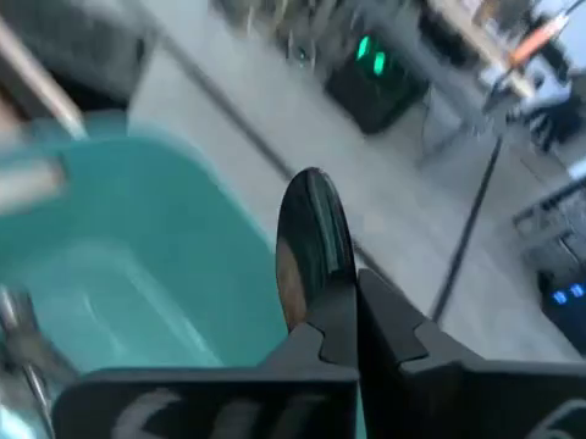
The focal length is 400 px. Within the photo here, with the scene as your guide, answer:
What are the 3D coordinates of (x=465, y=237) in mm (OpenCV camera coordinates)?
(1191, 122, 2661)

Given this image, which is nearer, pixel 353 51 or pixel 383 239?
pixel 383 239

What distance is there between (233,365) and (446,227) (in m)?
2.505

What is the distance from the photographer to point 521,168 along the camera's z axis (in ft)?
14.107

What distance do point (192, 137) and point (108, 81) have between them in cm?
88.3

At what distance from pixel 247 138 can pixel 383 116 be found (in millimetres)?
1090

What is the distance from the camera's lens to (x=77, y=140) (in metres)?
0.226

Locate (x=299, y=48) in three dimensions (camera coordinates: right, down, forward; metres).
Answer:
(0.049, -1.179, 2.713)

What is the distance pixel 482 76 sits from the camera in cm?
224.7

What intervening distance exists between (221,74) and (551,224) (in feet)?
7.780

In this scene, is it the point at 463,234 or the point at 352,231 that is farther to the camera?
the point at 463,234

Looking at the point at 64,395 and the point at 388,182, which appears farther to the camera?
the point at 388,182

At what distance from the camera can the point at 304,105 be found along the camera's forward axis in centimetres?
238.2

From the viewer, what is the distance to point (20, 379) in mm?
235

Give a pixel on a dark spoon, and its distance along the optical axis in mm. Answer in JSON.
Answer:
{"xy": [315, 249], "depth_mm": 115}

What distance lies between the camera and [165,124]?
161.3 centimetres

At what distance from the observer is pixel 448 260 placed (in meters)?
2.331

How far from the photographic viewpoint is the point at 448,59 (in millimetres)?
2264
